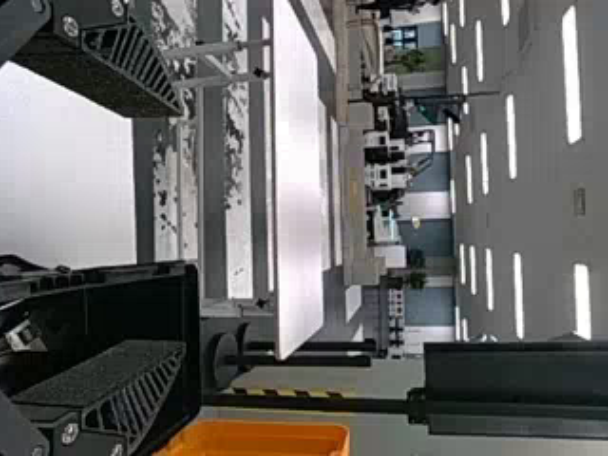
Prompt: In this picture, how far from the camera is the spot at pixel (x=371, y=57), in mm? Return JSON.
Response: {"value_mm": 8072}

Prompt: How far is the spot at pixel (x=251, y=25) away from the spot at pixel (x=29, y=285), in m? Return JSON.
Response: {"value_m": 3.187}

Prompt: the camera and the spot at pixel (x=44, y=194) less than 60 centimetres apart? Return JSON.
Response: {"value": true}

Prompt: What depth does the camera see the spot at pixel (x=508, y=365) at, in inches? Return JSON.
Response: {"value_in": 56.7}

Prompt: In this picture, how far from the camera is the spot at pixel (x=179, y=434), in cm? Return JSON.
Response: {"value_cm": 45.2}

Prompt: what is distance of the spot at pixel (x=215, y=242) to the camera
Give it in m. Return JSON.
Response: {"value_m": 2.435}

